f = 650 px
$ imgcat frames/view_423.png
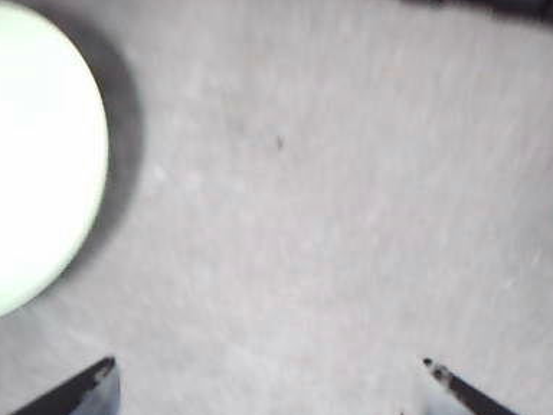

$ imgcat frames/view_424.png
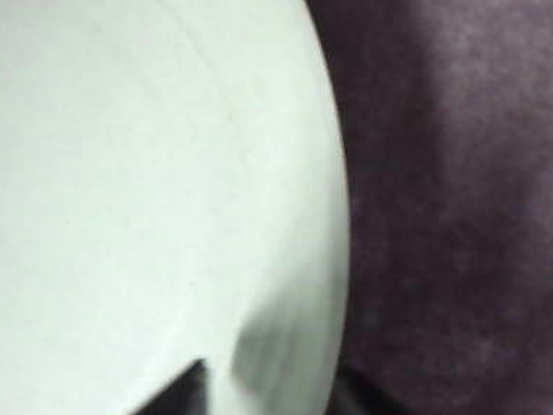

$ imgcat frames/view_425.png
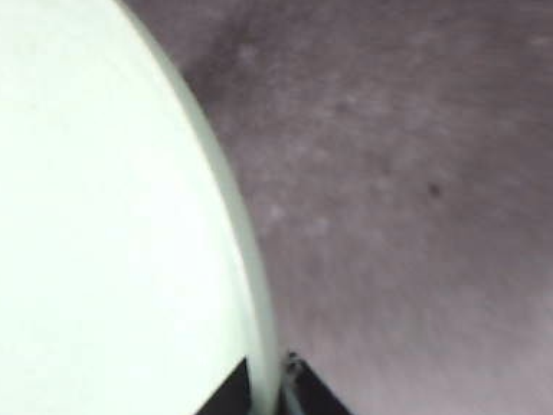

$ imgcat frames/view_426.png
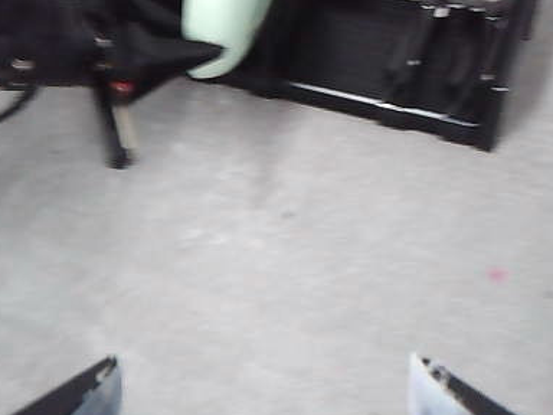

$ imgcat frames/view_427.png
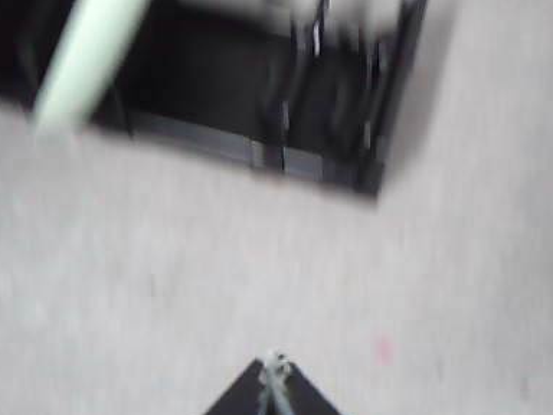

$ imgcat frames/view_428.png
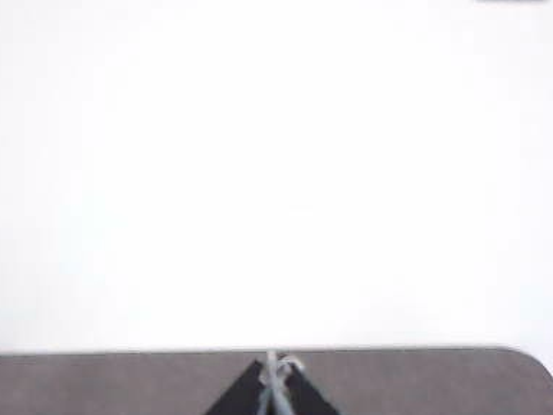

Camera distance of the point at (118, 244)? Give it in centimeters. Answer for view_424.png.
Looks like 14.7 cm.
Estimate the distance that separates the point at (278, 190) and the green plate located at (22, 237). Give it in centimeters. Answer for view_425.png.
It comes to 14.9 cm.
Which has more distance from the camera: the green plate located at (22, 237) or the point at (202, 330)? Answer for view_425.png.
Farther: the green plate located at (22, 237)
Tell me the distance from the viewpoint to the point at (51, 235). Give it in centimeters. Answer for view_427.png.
Somewhere near 45.4 cm.
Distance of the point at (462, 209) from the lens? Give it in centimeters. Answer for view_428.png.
About 81.9 cm from the camera.
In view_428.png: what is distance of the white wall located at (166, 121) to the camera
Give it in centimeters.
Roughly 77.3 cm from the viewpoint.
